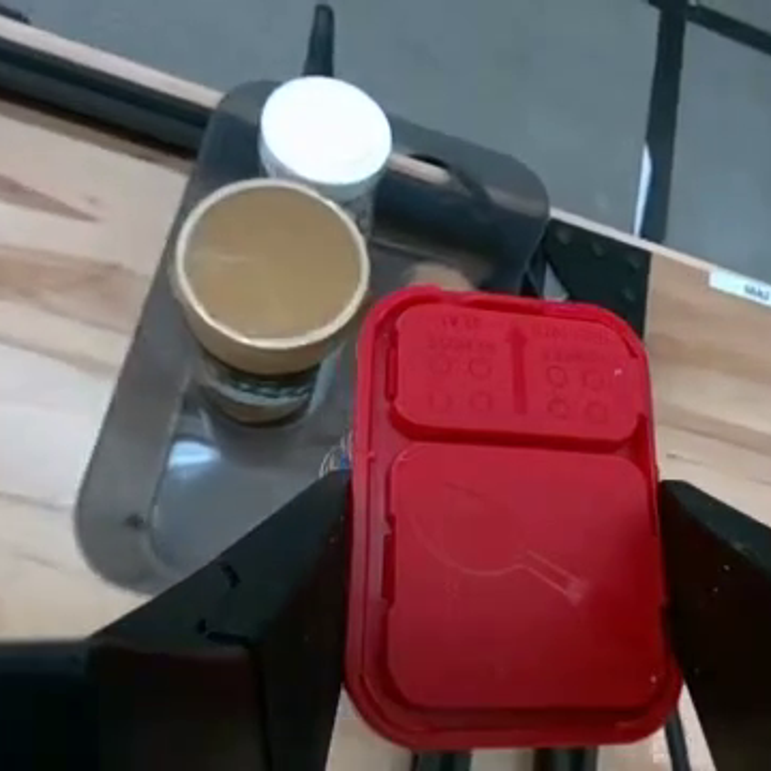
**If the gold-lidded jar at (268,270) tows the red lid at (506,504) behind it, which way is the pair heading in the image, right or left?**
left

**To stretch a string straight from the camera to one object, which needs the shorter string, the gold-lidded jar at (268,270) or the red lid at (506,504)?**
the red lid

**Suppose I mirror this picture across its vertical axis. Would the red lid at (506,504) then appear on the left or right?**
left

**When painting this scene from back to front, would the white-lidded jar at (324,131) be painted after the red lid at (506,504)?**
no

